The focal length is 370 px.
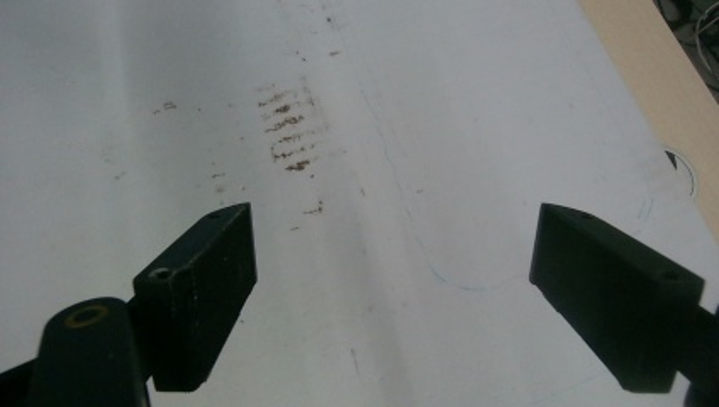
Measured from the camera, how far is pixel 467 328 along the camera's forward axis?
0.233 meters

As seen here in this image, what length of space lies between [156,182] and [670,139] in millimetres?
391

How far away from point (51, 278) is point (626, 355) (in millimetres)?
287

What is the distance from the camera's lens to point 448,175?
0.853ft

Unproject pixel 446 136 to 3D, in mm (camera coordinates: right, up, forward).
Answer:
(64, 48, 268)

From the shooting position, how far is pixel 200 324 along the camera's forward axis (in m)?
0.072

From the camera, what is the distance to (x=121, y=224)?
23.7 centimetres

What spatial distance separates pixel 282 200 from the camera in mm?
247

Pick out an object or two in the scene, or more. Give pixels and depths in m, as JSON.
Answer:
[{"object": "brown smudges", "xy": [292, 131], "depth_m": 0.262}]

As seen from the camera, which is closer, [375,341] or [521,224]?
[375,341]

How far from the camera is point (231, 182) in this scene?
0.249 meters

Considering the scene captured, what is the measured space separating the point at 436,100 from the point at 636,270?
227mm

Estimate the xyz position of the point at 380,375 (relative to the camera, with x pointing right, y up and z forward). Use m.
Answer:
(0.013, -0.104, 0.222)

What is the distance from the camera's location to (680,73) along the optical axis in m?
0.313

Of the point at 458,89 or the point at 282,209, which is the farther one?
the point at 458,89

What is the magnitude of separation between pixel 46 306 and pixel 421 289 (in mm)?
230

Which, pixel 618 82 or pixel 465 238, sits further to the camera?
pixel 618 82

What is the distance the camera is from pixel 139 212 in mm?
240
